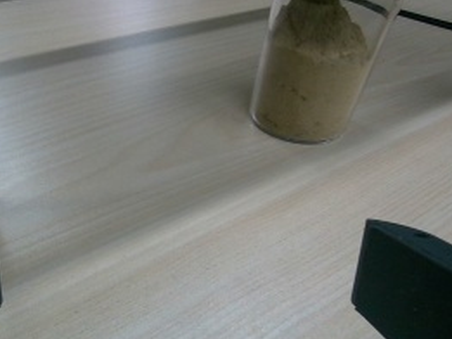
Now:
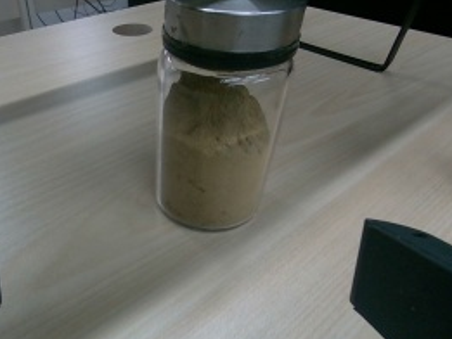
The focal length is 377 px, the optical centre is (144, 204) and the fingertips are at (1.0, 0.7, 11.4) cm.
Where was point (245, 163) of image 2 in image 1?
[347, 72]
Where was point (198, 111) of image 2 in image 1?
[304, 31]
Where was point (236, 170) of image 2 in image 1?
[338, 79]
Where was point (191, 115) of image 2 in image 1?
[297, 33]
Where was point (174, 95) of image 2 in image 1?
[283, 14]
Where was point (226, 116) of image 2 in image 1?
[329, 37]
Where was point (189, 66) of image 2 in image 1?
out of view
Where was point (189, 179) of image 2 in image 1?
[293, 87]
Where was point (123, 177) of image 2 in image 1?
[219, 99]
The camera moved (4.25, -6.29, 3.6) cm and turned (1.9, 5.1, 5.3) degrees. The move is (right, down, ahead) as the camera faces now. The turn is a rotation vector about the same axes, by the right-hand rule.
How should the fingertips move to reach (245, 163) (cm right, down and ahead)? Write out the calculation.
In image 1: (347, 72)
Lens distortion: small
Corrected for the turn = (347, 72) rotated by (-1.9, -5.1, -5.3) degrees = (292, 75)
Parallax in y = 75 − 163 = -88 px
Pixels from centre = 75 − 204 = -129 px
Depth = (focal length × move down − pixels from centre × move ahead) / parallax = (377 × (-6.29) − (-129) × 3.6) / (-88) = (-2371.33 − (-464.4)) / (-88) = -1906.93 / (-88) = 21.7 cm
Right of the camera = (x − centre x) × depth / focal length = (245 − 144) × 21.7 / 377 = 5.8 cm
Down from the camera = (y − centre y) × depth / focal length = (163 − 204) × 21.7 / 377 = -2.4 cm
Offset = (right, down, depth) − fingertips = (5.8, -2.4, 21.7) − (1.0, 0.7, 11.4) = (4.8, -3.1, 10.3) cm
Between the fingers? no
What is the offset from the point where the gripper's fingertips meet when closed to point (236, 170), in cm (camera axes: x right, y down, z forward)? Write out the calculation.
In image 1: (338, 79)
Lens distortion: small
Corrected for the turn = (338, 79) rotated by (-1.9, -5.1, -5.3) degrees = (285, 82)
Parallax in y = 82 − 170 = -88 px
Pixels from centre = 82 − 204 = -122 px
Depth = (focal length × move down − pixels from centre × move ahead) / parallax = (377 × (-6.29) − (-122) × 3.6) / (-88) = (-2371.33 − (-439.2)) / (-88) = -1932.13 / (-88) = 22.0 cm
Right of the camera = (x − centre x) × depth / focal length = (236 − 144) × 22.0 / 377 = 5.4 cm
Down from the camera = (y − centre y) × depth / focal length = (170 − 204) × 22.0 / 377 = -2.0 cm
Offset = (right, down, depth) − fingertips = (5.4, -2.0, 22.0) − (1.0, 0.7, 11.4) = (4.4, -2.7, 10.6) cm
Between the fingers? no
